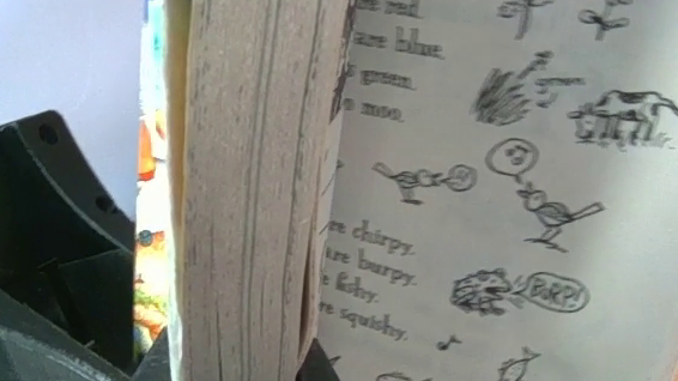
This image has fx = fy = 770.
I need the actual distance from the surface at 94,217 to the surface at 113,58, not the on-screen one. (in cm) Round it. roughly 48 centimetres
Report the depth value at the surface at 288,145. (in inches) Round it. The surface at 288,145 sits about 3 inches away.
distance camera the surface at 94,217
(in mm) It's roughly 243 millimetres from the lens.
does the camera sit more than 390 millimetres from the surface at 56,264 Nope.
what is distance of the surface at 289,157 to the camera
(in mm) Maybe 88 millimetres.
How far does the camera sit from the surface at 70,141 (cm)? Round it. Looks like 26 centimetres.
